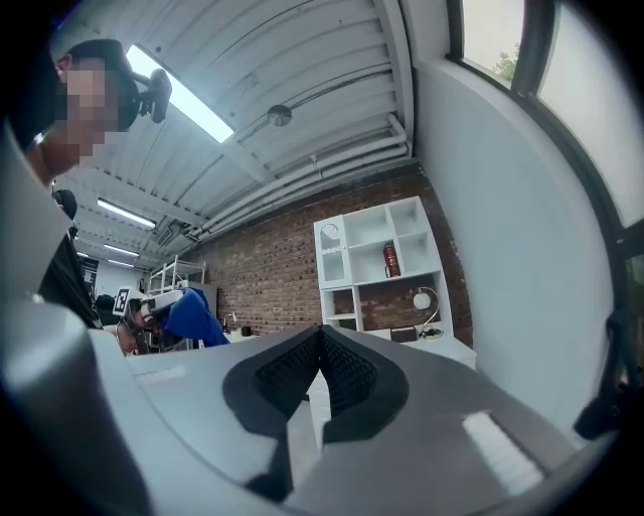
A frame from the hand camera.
Seen from the camera, point (269,125) lies at a depth of 1.32 m.
A straight line from point (438,188) to point (261,292) would be 2.49 m long.
The camera is separated from point (438,188) by 1.29 m.
Point (344,159) is at a depth of 1.53 m.
Point (438,189) appears at a camera distance of 1.29 m.
In this image, the depth of point (312,165) is roughly 1.52 m.
